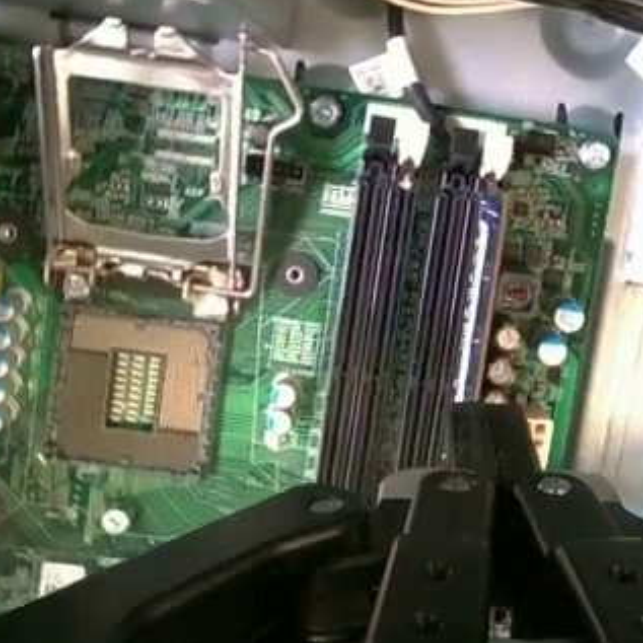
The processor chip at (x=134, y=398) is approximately 4 centimeters in width.
